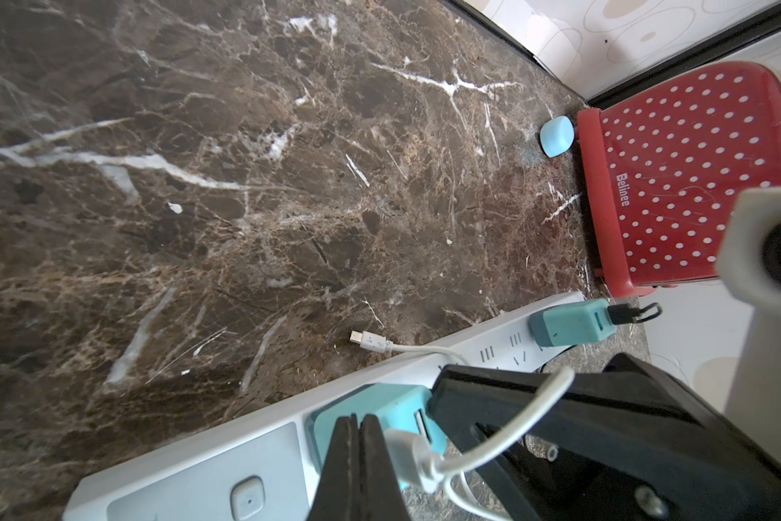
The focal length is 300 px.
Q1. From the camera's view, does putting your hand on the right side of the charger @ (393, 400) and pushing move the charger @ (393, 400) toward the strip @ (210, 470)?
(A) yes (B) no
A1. (A) yes

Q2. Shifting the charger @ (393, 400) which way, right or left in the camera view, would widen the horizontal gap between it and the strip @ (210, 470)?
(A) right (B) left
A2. (A) right

